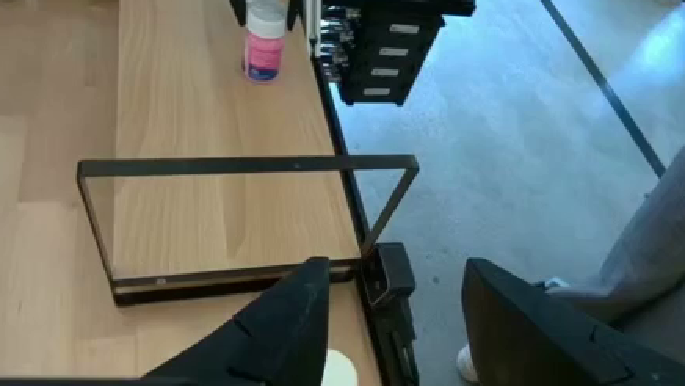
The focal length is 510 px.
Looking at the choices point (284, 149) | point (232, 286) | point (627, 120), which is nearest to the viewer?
point (232, 286)

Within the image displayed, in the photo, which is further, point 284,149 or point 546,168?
point 546,168

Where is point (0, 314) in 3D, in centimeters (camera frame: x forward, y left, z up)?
(39.4, 26.5, -9.4)

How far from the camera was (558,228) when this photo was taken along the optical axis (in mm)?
1670

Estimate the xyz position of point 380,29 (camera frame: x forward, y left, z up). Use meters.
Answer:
(0.781, -0.058, 0.252)

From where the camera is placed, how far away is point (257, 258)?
1.394 ft

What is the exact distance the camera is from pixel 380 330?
0.455 meters

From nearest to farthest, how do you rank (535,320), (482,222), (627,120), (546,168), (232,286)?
(535,320)
(232,286)
(482,222)
(546,168)
(627,120)

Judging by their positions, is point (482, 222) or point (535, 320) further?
point (482, 222)

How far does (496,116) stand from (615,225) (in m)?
0.578

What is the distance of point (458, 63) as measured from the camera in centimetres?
209.2

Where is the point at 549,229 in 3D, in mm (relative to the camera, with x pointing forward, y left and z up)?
(1655, -682, -122)

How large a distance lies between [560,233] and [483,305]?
5.630ft

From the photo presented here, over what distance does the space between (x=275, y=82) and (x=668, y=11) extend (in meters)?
3.240

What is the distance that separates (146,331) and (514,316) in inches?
15.58

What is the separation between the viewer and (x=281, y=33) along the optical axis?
49.3 cm

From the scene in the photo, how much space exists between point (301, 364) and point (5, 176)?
0.489 meters

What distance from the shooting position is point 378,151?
5.512ft

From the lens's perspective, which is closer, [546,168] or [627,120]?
[546,168]

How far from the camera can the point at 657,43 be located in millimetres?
2636

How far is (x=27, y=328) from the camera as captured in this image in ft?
1.290

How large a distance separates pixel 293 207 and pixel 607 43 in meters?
2.570

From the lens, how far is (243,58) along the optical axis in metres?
0.558
